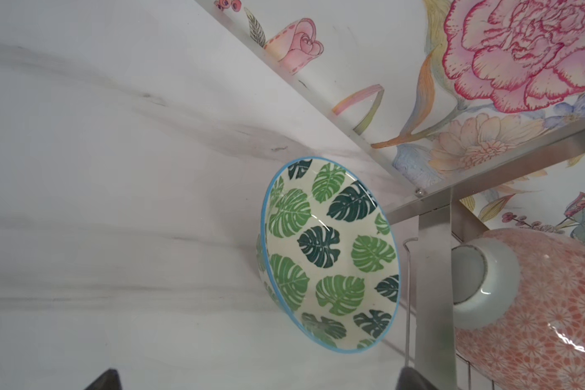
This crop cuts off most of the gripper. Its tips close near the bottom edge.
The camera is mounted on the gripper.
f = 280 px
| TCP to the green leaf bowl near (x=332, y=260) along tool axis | 13.6cm. |
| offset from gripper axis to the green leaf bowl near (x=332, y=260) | Right by 5.9cm, down by 4.2cm. |
